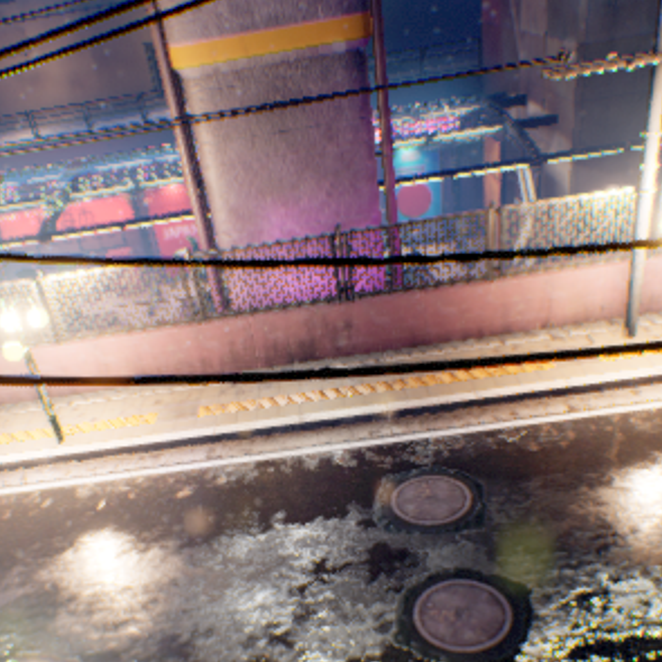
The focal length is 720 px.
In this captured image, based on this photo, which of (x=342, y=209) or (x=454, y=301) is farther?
(x=342, y=209)

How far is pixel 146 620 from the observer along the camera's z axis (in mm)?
7903

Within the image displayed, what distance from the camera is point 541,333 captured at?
1282 cm

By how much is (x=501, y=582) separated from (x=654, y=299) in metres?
6.96

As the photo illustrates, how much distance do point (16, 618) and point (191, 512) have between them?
261cm

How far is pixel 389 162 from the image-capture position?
14.1 m

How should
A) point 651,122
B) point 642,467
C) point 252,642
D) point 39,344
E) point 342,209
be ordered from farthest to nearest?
point 342,209
point 39,344
point 651,122
point 642,467
point 252,642

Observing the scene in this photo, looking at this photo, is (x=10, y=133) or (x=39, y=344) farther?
(x=10, y=133)

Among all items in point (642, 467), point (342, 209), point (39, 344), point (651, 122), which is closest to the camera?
point (642, 467)

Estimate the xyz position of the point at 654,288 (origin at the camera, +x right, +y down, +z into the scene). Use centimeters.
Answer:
(546, -60, 1273)

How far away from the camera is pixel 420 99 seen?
33.9 metres

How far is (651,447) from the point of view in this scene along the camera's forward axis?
386 inches

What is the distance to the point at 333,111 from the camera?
12.9m

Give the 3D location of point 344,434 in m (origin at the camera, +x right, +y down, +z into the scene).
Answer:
(0.19, 1.67, 11.05)

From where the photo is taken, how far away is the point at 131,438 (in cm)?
1136

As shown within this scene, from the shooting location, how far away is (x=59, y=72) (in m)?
52.1

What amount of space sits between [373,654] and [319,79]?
30.6ft

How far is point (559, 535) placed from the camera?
8424 millimetres

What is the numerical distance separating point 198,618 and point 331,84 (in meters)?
8.92

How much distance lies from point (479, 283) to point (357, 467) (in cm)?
419

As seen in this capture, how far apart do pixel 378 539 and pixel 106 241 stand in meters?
29.9

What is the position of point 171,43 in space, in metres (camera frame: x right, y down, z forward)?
(-2.60, -4.47, 12.48)
